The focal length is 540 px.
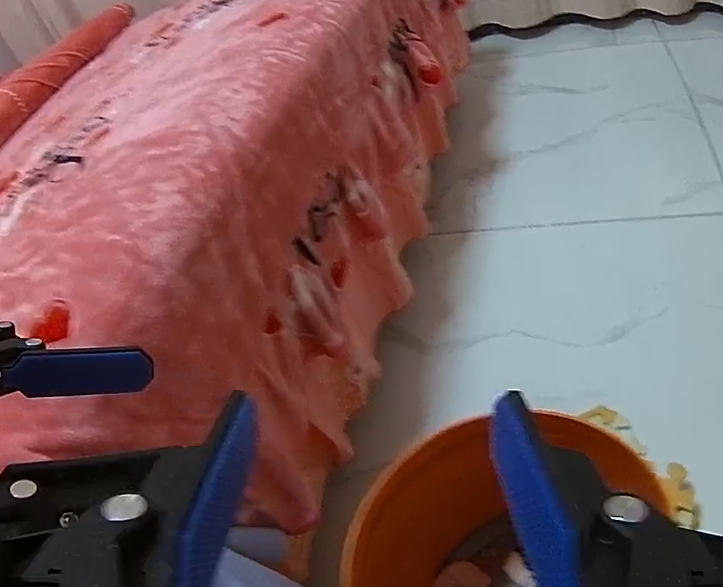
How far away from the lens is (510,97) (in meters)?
1.324

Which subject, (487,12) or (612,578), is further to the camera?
(487,12)

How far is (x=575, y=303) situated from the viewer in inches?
32.89

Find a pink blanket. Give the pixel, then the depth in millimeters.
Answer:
(194, 168), 499 millimeters

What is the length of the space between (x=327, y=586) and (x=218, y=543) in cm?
68.4

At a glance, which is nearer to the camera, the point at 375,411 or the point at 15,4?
the point at 375,411

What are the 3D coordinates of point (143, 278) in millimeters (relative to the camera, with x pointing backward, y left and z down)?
(-422, 181, -11)

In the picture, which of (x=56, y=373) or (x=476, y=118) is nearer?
(x=56, y=373)

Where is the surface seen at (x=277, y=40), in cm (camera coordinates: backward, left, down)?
(-66.7, 11.5, -34.1)

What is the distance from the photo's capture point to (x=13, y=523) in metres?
0.097

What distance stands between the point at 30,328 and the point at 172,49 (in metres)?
0.740

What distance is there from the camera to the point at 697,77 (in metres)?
1.102

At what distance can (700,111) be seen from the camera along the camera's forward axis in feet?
3.345

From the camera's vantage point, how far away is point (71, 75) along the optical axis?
52.61 inches

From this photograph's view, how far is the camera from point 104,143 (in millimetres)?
633

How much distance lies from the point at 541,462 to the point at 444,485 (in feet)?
1.163

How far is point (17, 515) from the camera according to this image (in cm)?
10.0

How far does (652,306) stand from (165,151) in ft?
2.405
